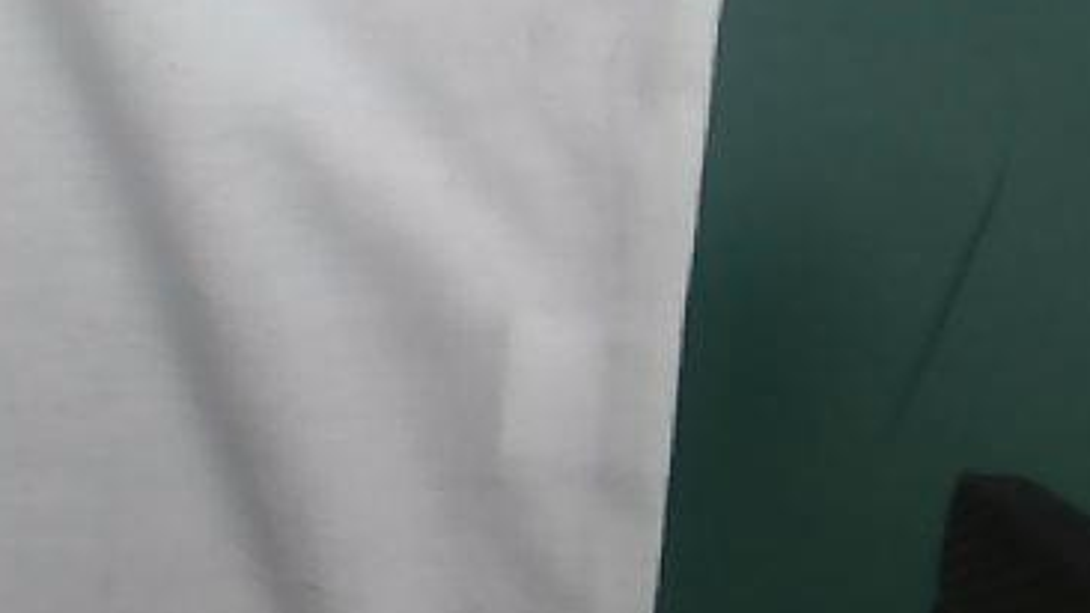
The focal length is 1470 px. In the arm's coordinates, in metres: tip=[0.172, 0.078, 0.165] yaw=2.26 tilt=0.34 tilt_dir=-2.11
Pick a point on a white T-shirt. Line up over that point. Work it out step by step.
White T-shirt: at (81, 13)
Going straight down, the gripper lands at: (473, 381)
Gap right in the image ≈ -0.058 m
Gap up in the image ≈ 0.051 m
Image right, in the arm's axes = (cos(yaw), sin(yaw)) = (cos(2.26), sin(2.26)) = (-0.636, 0.772)
Image up, in the arm's axes = (-sin(yaw), cos(yaw)) = (-0.772, -0.636)
Move = gap right · image right + gap up · image up = -0.058 · (-0.636, 0.772) + 0.051 · (-0.772, -0.636) = (-0.002, -0.077) m
Goal = tip + move = (0.172, 0.078) + (-0.002, -0.077) = (0.170, 0.001) m
Distance to move = √((-0.002)² + (-0.077)²) = 0.077 m
Lined up already (within 0.02 m)? 0.077 ≥ 0.02, so no
